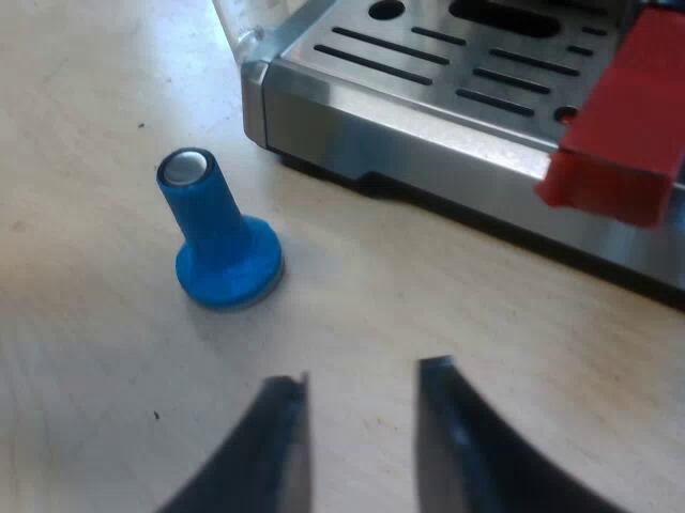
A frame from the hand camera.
### What's the front-to-back distance from pixel 314,345 to pixel 40,22, relative to the camera (cm)? Number only.
19.7

### Depth reading at pixel 484,258 (cm)? Number only.
30.4

### how far away is the blue tamper at 219,241 from the camera in this shot
In cm, please. Number only.
28.6

